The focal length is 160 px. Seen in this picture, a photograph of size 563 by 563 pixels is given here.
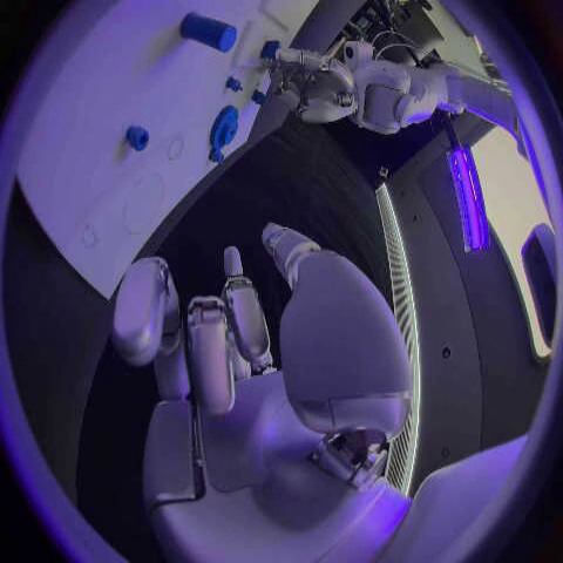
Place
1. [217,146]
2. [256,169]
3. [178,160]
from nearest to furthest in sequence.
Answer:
[178,160]
[217,146]
[256,169]

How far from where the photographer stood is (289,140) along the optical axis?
47.32 inches

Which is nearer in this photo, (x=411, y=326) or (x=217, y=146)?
(x=217, y=146)

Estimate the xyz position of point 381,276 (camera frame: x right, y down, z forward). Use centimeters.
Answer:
(102.7, -4.1, 134.3)

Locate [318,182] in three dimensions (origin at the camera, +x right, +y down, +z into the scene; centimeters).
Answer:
(35.2, -67.0, 120.7)

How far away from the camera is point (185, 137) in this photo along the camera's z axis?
5.56 inches

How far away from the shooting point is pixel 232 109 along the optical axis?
17.7 cm

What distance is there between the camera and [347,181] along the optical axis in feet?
5.12

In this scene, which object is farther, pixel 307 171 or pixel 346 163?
pixel 346 163

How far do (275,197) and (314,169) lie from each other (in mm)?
629

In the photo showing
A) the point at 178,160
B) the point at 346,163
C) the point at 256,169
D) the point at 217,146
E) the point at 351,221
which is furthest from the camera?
the point at 346,163

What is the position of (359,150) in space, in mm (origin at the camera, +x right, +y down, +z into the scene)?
(1265, -1601, 1898)

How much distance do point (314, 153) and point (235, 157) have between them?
135.3cm

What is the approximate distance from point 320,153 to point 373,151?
118.2cm

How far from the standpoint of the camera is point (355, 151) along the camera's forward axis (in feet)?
6.33

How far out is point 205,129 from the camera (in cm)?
16.7

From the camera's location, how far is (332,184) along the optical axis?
133.0 cm

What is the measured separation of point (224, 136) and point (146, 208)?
0.14 m

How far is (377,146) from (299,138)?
4.724ft

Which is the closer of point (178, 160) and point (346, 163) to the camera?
point (178, 160)

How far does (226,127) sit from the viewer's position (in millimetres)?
189

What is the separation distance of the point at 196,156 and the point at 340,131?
2554 millimetres

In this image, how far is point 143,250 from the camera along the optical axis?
0.620ft
